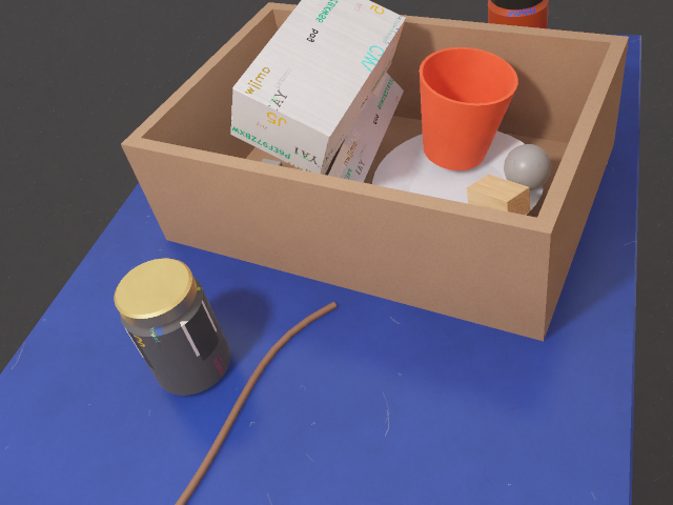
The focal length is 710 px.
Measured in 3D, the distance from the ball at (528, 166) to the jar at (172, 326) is 13.1 inches.
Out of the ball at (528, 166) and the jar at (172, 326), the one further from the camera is the ball.
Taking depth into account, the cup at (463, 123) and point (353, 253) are 6.3 inches apart.
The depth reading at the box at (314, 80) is 23.3 inches.
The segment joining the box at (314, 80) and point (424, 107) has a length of 4.6 inches.
